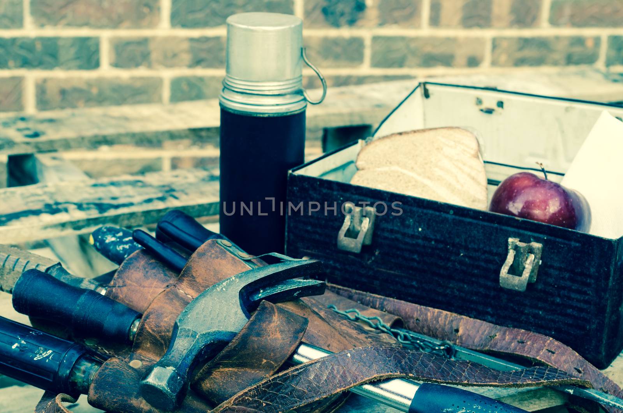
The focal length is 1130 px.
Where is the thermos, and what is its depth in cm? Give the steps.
Location: (260, 126)
Endpoints: (253, 254), (268, 14)
Apparent size = √((268 - 253)² + (254 - 14)²) = 240 px
Real size ≈ 22.5 cm
Distance from the camera = focal length · real size / apparent size = 1130 · 22.5 / 240 = 105.9 cm
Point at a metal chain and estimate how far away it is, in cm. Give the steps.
Location: (398, 334)
Endpoints: (328, 305), (453, 355)
Apparent size = √((453 - 328)² + (355 - 305)²) = 135 px
Real size ≈ 11.8 cm
Distance from the camera = focal length · real size / apparent size = 1130 · 11.8 / 135 = 98.8 cm
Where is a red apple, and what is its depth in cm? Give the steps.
Location: (541, 202)
Endpoints: (495, 189), (590, 214)
Apparent size = √((590 - 495)² + (214 - 189)²) = 98 px
Real size ≈ 8.8 cm
Distance from the camera = focal length · real size / apparent size = 1130 · 8.8 / 98 = 101.5 cm
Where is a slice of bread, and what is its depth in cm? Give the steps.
Location: (425, 166)
Endpoints: (357, 158), (484, 172)
Apparent size = √((484 - 357)² + (172 - 158)²) = 128 px
Real size ≈ 12.5 cm
Distance from the camera = focal length · real size / apparent size = 1130 · 12.5 / 128 = 110.4 cm
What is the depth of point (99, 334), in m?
0.91
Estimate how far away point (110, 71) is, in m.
1.63
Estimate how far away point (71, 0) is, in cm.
155.9
